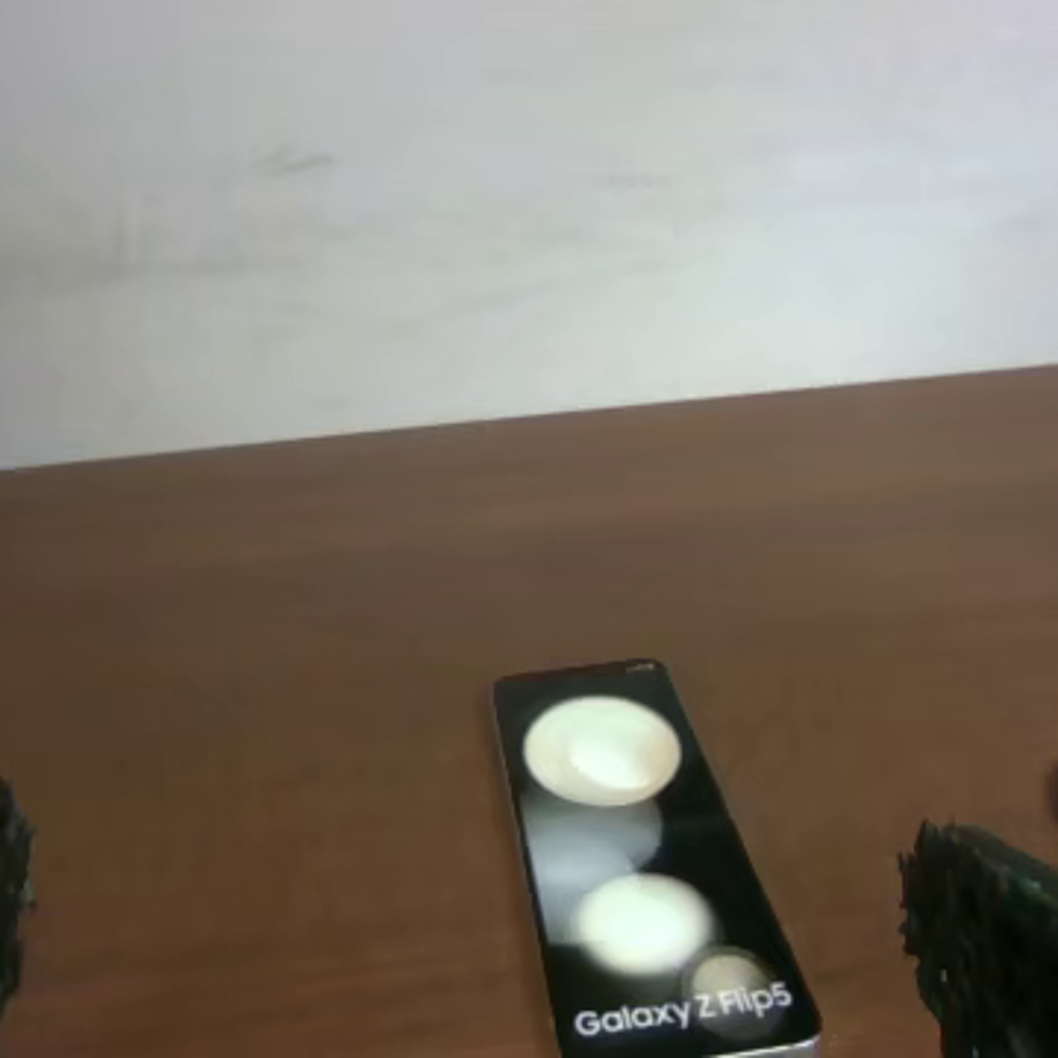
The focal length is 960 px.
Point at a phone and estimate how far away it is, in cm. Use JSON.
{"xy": [671, 968], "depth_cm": 27.2}
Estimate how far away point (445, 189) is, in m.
0.568
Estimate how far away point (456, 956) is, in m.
0.286
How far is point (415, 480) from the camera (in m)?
0.566
